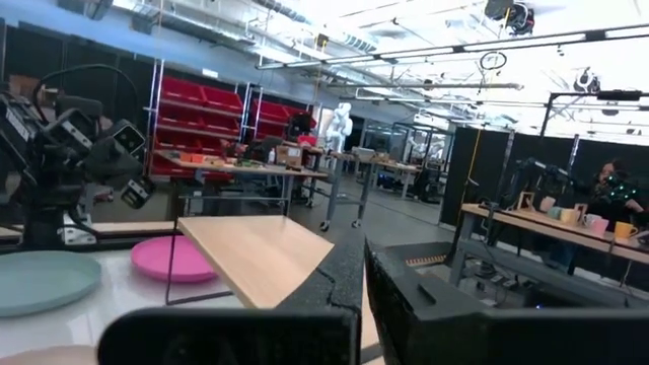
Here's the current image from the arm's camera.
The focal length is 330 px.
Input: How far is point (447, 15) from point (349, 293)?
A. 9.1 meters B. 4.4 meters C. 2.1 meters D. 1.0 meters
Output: B
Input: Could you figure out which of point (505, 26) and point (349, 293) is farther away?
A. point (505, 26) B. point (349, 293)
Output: A
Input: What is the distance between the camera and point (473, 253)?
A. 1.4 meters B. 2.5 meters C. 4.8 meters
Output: B
